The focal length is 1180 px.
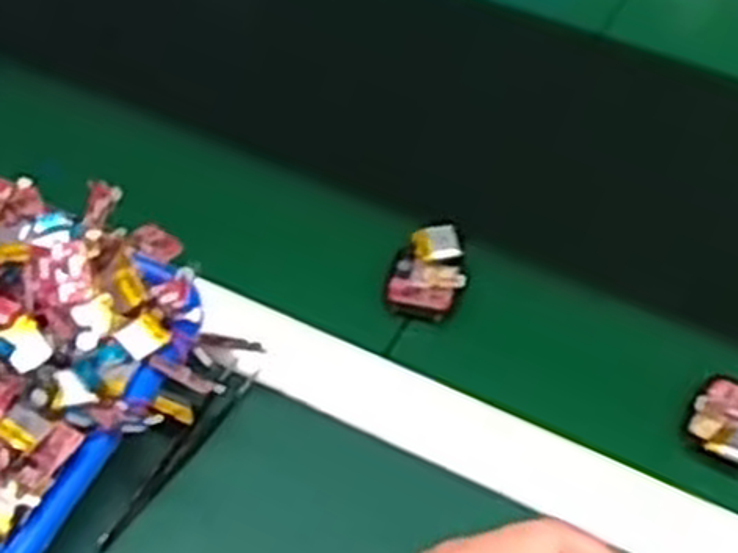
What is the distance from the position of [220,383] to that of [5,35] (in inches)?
25.51

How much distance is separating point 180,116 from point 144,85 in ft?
0.158

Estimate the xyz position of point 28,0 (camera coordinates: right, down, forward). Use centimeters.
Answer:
(-31.3, -25.2, 106.9)

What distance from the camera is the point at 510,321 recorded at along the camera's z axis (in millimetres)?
601

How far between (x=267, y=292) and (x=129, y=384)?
73.4 centimetres

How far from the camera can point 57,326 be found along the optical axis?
1.684ft

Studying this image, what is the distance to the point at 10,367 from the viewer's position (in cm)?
48.7

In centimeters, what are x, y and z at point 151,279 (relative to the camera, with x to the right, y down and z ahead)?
(-10.3, 0.2, 54.6)

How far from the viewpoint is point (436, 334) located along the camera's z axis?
23.27 inches

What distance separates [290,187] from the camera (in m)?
1.232

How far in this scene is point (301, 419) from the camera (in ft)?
1.842

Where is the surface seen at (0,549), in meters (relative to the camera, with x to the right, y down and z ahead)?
(-0.151, 0.111, 0.465)

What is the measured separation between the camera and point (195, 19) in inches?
45.69

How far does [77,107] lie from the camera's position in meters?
1.131

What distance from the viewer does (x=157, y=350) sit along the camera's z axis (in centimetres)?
52.7
